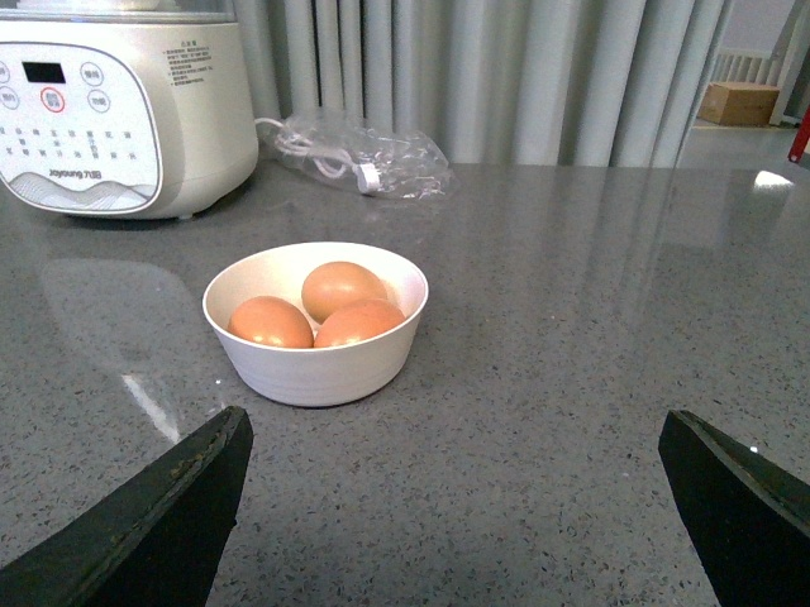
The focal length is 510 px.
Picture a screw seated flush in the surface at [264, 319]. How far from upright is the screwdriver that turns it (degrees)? around 13°
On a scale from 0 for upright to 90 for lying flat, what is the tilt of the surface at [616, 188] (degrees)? around 90°
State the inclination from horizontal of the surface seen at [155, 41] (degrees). around 81°
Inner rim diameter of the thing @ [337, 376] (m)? around 0.113m
